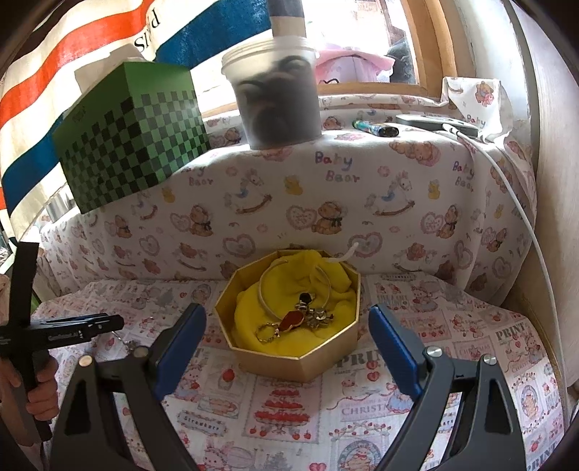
Prompt: Could you check which is nearer to the camera, pixel column 470, row 171 or pixel column 393, row 410?
Response: pixel column 393, row 410

Prompt: Tell me the distance between the camera and pixel column 403, row 188.
Response: 17.0 cm

Prompt: How far is pixel column 165, row 119 from me, looking through this camera?
Response: 17.6 cm

